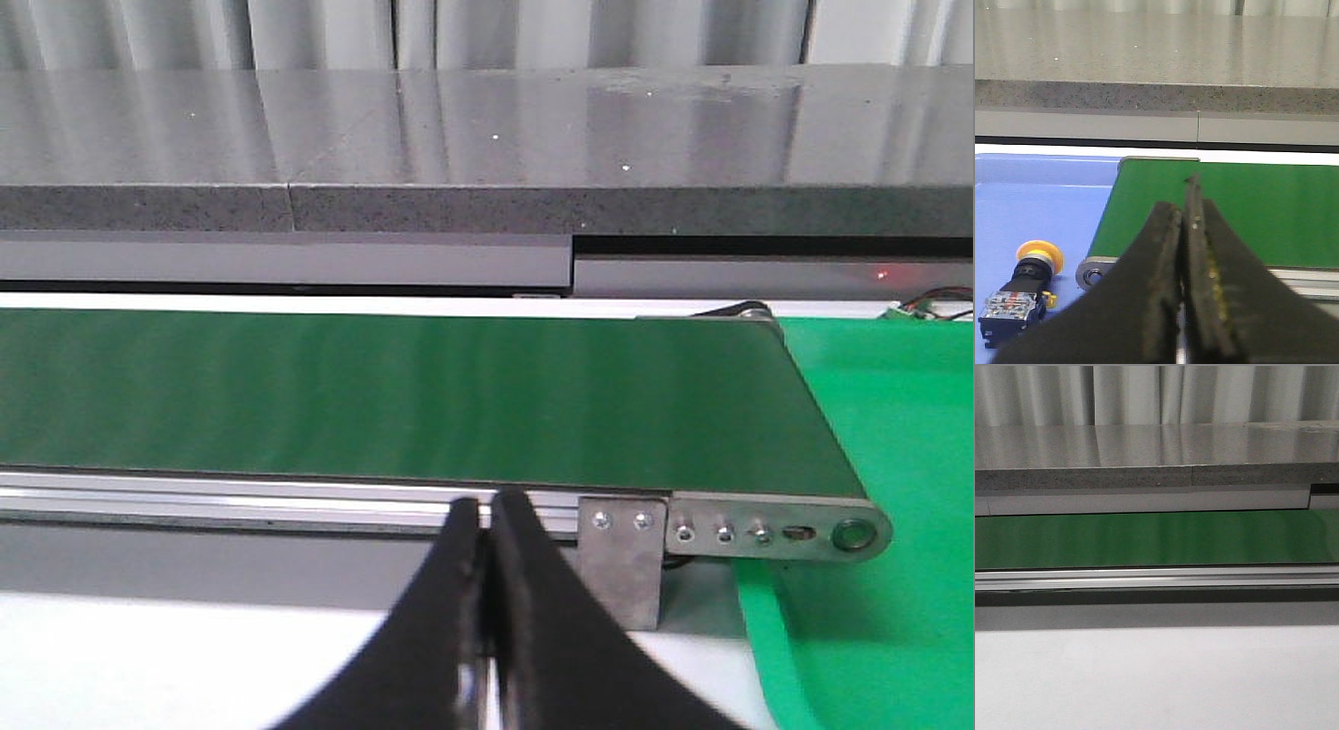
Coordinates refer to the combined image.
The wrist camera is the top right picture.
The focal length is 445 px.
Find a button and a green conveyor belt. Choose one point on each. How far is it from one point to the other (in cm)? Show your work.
Button: at (1022, 289), depth ≈ 32.5 cm
Green conveyor belt: at (1299, 210), depth ≈ 36.3 cm
Gap across the image ≈ 21.6 cm
Depth gap = 36.3 - 32.5 = 3.8 cm
Straight-line distance = √(gap across the image² + depth gap²) = √(21.6² + 3.8²) = 21.9 cm
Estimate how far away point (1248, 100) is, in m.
0.592
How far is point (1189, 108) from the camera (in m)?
0.598
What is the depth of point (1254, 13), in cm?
111.5
